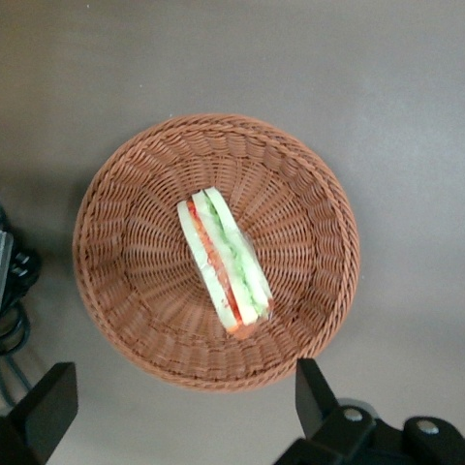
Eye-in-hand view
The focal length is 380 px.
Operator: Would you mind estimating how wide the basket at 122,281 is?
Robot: 29.0cm
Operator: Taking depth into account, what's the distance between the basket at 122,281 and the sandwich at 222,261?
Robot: 15.0cm
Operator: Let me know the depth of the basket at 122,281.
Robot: 42.9cm
